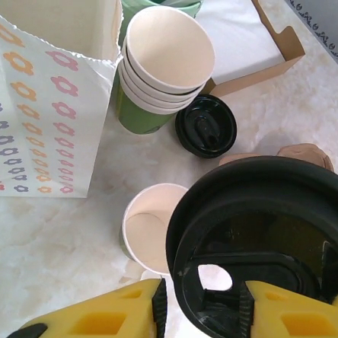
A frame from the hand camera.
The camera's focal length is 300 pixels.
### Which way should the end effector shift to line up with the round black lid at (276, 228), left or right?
For the round black lid at (276, 228), it's right.

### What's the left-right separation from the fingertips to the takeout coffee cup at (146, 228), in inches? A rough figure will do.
Around 3 inches left.

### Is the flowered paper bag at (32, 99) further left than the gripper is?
Yep.

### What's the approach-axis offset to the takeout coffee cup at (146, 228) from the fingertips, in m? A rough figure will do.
Looks like 0.25 metres.

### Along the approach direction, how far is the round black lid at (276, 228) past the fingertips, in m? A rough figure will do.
The round black lid at (276, 228): 0.02 metres.

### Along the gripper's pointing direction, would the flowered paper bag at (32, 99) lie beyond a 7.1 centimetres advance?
Yep.

